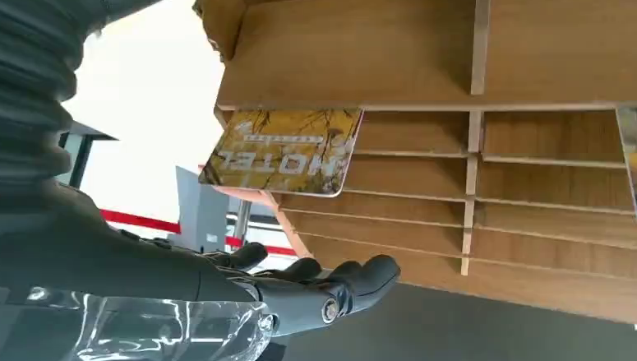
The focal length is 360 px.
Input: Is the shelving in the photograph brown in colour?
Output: Yes, it is brown.
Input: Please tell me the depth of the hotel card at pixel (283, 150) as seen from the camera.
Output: 4.9 inches
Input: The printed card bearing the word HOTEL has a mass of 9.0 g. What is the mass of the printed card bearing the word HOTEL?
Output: 9.0 g
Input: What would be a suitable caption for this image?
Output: Robotic hand beside a compartmented shelf
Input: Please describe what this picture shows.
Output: A dark robotic hand is extended beneath a brown shelving unit with several compartments, near a yellow and brown printed card bearing the word HOTEL.
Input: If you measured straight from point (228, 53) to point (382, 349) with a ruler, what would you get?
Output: 10.1 inches
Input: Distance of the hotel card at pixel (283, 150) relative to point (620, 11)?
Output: 4.2 inches
